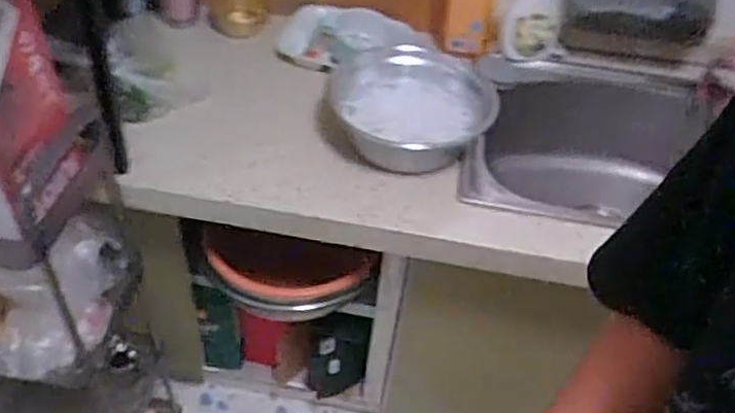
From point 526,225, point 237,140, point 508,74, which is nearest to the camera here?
point 526,225

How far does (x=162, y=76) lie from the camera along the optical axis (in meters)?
1.082

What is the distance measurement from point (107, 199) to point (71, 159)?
0.507 ft

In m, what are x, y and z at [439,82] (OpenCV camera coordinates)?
(0.113, -0.197, 1.095)

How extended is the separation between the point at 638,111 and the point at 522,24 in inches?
10.54

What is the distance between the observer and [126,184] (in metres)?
0.977

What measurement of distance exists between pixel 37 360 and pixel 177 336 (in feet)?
1.841

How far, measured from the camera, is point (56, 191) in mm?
826

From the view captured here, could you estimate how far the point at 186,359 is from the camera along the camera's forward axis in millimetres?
1519

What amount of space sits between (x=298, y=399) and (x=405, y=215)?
805 millimetres

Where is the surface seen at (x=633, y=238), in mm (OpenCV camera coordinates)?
(178, 21, 468)

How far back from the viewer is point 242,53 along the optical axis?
125.6cm

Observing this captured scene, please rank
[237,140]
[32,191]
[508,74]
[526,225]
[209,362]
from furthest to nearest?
[209,362] → [508,74] → [237,140] → [526,225] → [32,191]

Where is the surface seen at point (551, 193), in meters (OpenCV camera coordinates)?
(0.345, -0.025, 1.306)

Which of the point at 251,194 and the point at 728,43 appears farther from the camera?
the point at 728,43

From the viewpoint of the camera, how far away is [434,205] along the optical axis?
972 millimetres

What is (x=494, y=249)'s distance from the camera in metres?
0.950

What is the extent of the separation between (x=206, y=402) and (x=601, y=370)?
129.5 cm

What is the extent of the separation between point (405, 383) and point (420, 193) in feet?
2.082

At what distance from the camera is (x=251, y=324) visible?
142.0 cm

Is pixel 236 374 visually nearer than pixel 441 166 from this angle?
No

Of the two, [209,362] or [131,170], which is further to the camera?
[209,362]

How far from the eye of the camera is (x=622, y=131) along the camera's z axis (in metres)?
1.274
